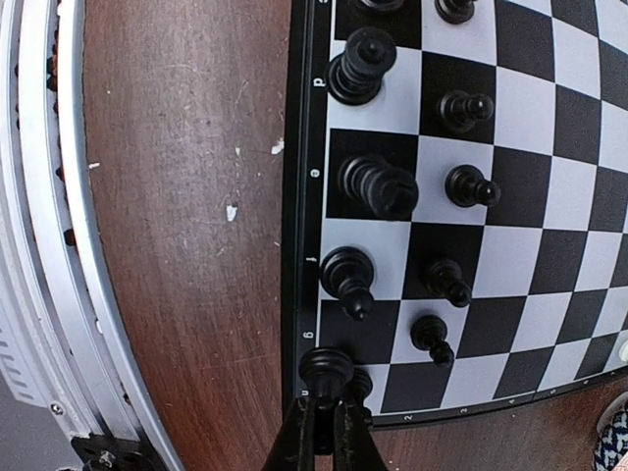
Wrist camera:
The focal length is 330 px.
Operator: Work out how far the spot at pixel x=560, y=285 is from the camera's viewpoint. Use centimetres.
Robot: ~13.0cm
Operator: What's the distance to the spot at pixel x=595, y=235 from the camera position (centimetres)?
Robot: ~12.5cm
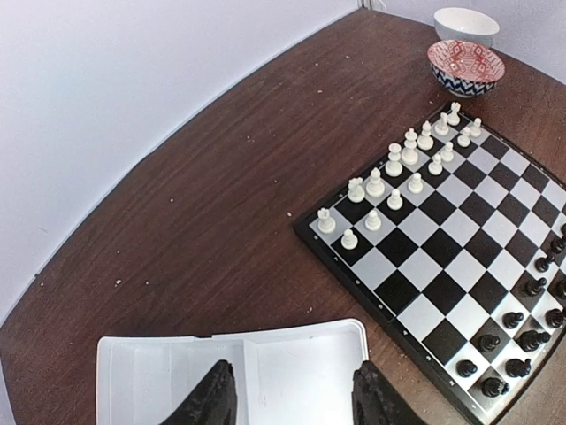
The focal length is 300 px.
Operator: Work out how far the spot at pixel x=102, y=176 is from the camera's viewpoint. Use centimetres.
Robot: ~45.1cm
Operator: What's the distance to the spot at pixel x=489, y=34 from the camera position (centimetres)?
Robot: ~34.8cm
